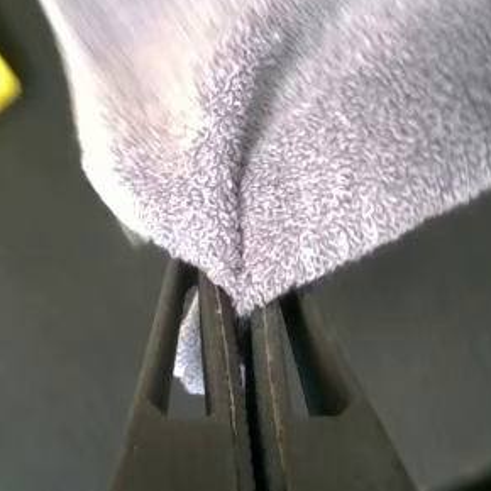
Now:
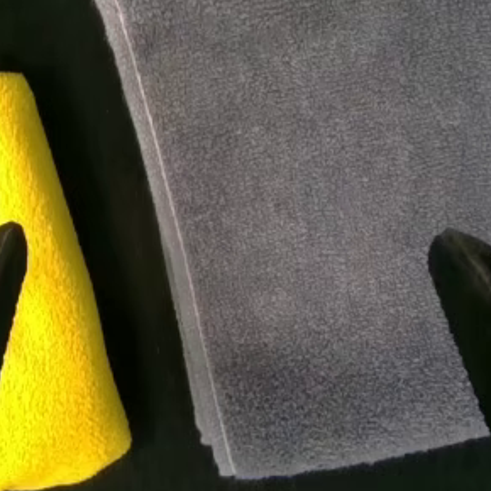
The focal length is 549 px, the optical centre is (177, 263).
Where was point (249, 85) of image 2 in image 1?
out of view
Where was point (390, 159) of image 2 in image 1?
out of view
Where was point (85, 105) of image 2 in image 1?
out of view
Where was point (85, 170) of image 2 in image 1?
out of view
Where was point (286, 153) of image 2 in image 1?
out of view
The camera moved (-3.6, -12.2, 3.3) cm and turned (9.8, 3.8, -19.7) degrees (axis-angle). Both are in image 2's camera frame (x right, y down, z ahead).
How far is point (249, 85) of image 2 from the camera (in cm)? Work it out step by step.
In image 1: out of view, so can't triangulate
Depth: about 18.7 cm
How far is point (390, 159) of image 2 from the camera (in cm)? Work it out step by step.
In image 1: out of view, so can't triangulate
Depth: about 18.6 cm
